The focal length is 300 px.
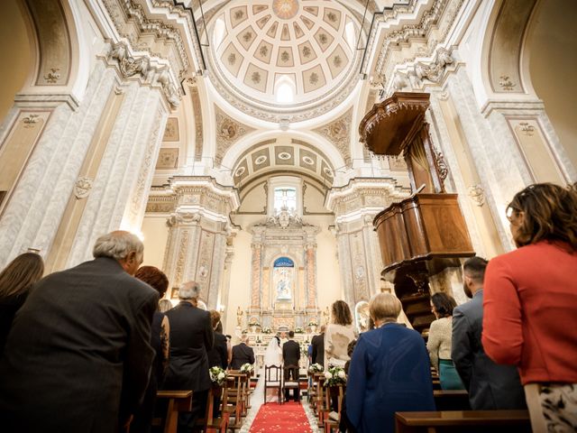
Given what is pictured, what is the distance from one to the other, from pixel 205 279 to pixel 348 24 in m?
11.8

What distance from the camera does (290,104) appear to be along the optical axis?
1421cm

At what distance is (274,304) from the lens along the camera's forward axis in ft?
47.3

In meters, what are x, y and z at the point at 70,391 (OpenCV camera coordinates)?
(-0.77, 0.62, 1.05)

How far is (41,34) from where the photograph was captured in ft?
14.5

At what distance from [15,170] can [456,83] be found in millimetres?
6404

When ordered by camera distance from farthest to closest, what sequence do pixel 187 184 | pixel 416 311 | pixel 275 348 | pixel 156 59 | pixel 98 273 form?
pixel 187 184 → pixel 275 348 → pixel 156 59 → pixel 416 311 → pixel 98 273

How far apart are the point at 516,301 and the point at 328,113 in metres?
13.3

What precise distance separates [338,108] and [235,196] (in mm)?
5833

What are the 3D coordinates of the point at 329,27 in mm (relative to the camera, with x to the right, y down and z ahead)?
(1845, -8495, 13438)

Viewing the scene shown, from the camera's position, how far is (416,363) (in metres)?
1.64

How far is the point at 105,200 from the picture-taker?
4461 millimetres

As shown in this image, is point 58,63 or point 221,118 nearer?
point 58,63

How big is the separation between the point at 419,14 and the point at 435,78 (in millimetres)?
1641

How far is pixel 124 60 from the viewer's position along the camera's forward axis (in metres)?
5.29

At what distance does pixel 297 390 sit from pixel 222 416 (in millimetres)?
3343

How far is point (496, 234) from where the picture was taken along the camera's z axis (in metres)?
3.88

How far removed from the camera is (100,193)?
4438 mm

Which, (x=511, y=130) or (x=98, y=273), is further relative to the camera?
(x=511, y=130)

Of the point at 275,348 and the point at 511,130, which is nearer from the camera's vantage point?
the point at 511,130

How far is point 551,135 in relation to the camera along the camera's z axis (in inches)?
156

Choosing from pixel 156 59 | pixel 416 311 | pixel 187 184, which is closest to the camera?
pixel 416 311

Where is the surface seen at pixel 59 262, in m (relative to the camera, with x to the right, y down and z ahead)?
(-3.02, 0.60, 3.95)
